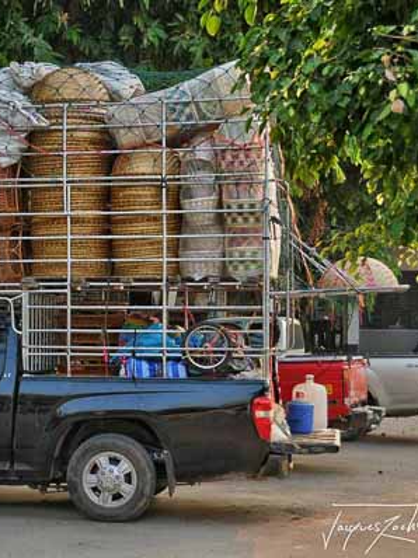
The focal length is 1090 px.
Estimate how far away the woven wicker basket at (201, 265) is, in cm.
950.0
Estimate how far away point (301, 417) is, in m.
10.50
